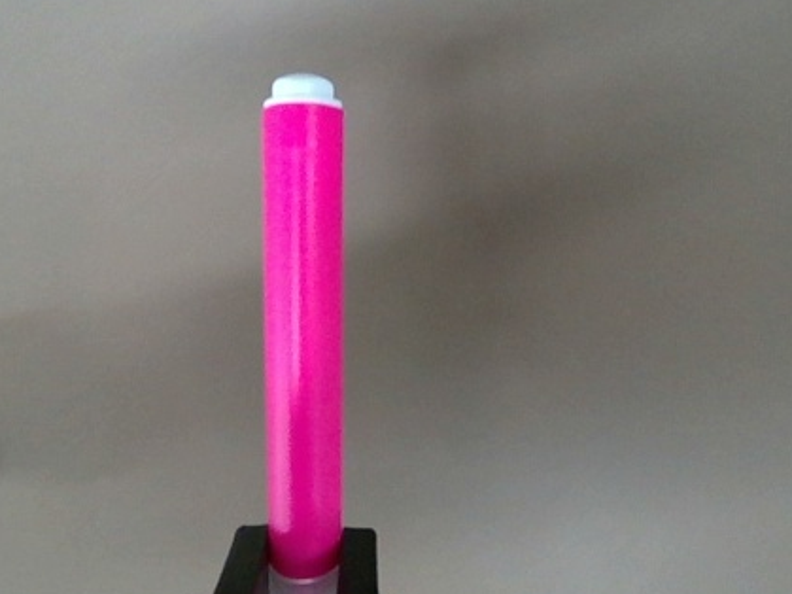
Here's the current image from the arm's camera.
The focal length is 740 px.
Tell me the actual length of the pink marker at (303, 114). Answer in m. Tell me briefly.
Answer: I'd say 0.098 metres.
How far away from the viewer does the pink marker at (303, 114) sit, in m? Tell me briefly.
Answer: Roughly 0.133 metres.
Determine the physical width of the pink marker at (303, 114). Answer in m. Tell me briefly.
Answer: About 0.014 metres, judging by the image.
